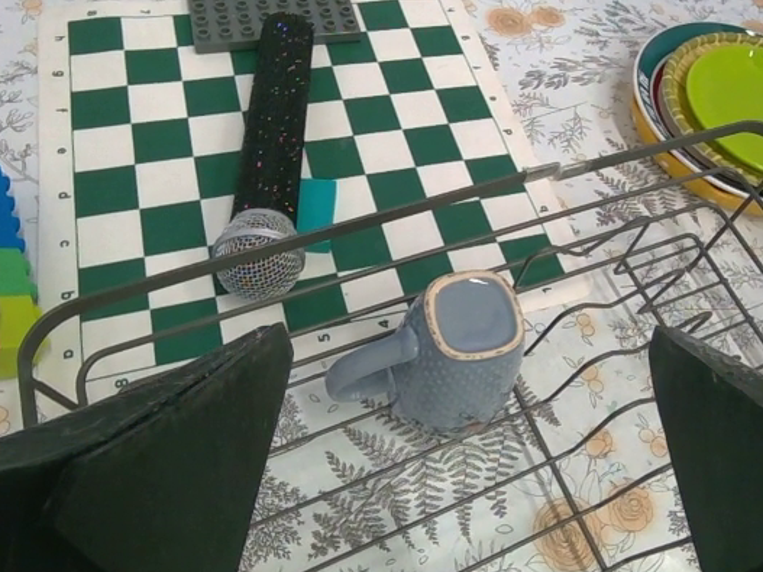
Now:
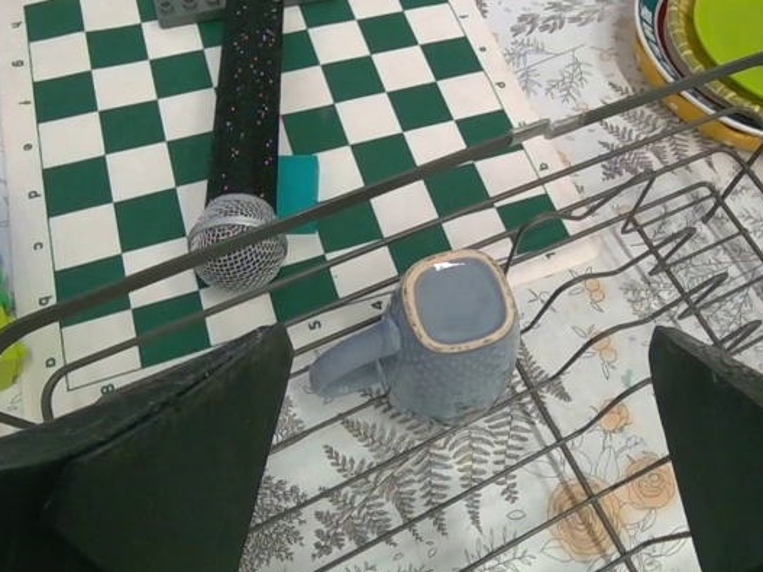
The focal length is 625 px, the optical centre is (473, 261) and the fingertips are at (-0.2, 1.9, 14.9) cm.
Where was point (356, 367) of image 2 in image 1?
[370, 373]
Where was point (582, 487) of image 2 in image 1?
[567, 506]
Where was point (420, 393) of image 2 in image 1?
[429, 400]
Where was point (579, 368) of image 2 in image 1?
[568, 396]
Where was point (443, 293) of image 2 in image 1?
[461, 306]
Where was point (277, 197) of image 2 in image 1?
[297, 216]
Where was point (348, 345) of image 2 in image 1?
[362, 353]
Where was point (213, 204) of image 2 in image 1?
[241, 216]
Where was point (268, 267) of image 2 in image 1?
[287, 278]
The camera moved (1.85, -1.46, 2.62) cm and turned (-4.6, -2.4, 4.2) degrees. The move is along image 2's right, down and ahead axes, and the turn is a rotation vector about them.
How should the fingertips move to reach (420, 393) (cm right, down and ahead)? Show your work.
Same point in image 1: (429, 400)
Lens distortion: small
Without the rotation = (429, 400) rotated by (4.6, 2.4, -4.2) degrees = (464, 350)
Shift in x = 464 - 420 = 44 px
Pixels from centre = 464 - 473 = -9 px
Depth = (focal length * move right - pixels from centre * move ahead) / shift = (625 * 1.85 - (-9) * 2.62) / 44 = (1156.25 - (-23.58)) / 44 = 1179.83 / 44 = 26.8 cm
Right of the camera = (x - centre x) * depth / focal length = (420 - 473) * 26.8 / 625 = -2.3 cm
Down from the camera = (y - centre y) * depth / focal length = (393 - 261) * 26.8 / 625 = 5.7 cm
Offset = (right, down, depth) - fingertips = (-2.3, 5.7, 26.8) - (-0.2, 1.9, 14.9) = (-2.1, 3.8, 11.9) cm
Between the fingers? no
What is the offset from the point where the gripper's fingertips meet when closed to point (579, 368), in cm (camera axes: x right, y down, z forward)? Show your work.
Same point in image 1: (568, 396)
Lens distortion: small
Without the rotation = (568, 396) rotated by (4.6, 2.4, -4.2) degrees = (601, 337)
Shift in y = 337 - 368 = -31 px
Pixels from centre = 337 - 261 = 76 px
Depth = (focal length * move down - pixels from centre * move ahead) / shift = (625 * (-1.46) - 76 * 2.62) / (-31) = (-912.5 - 199.12) / (-31) = -1111.62 / (-31) = 35.9 cm
Right of the camera = (x - centre x) * depth / focal length = (579 - 473) * 35.9 / 625 = 6.1 cm
Down from the camera = (y - centre y) * depth / focal length = (368 - 261) * 35.9 / 625 = 6.1 cm
Offset = (right, down, depth) - fingertips = (6.1, 6.1, 35.9) - (-0.2, 1.9, 14.9) = (6.3, 4.2, 21.0) cm
Between the fingers? no
